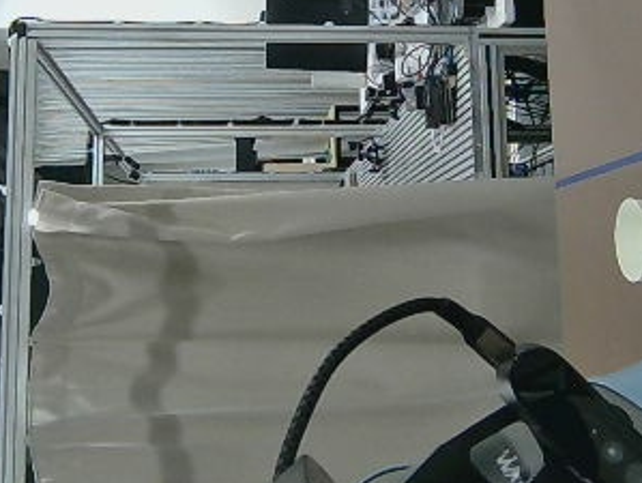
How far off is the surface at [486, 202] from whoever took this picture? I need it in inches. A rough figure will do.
76 inches

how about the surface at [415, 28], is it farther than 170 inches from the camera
no

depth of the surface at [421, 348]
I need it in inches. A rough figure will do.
76 inches

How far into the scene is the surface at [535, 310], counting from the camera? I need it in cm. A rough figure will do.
195 centimeters

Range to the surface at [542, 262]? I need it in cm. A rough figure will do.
195 centimeters

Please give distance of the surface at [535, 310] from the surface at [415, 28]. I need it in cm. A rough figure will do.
63 centimeters

